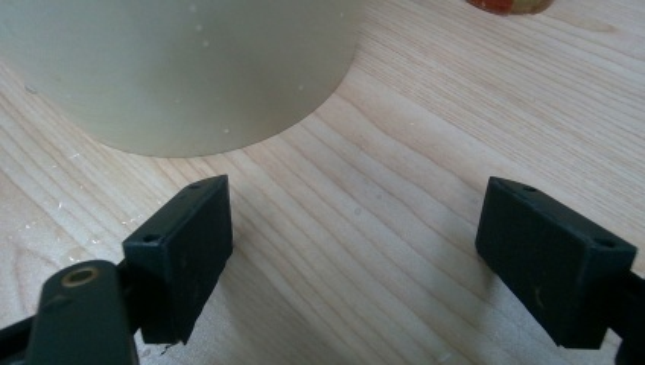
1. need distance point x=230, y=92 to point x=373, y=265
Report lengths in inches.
Roughly 2.6 in in a straight line.
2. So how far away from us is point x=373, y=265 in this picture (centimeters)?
I'd say 9.9 cm.
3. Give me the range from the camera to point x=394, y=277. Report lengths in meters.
Looks like 0.097 m.
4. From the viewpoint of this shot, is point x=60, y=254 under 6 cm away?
No.
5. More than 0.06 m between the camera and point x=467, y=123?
Yes.
